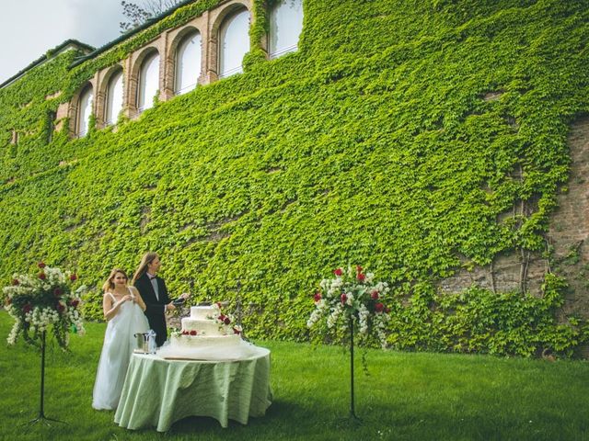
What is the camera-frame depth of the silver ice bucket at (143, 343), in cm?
498.8
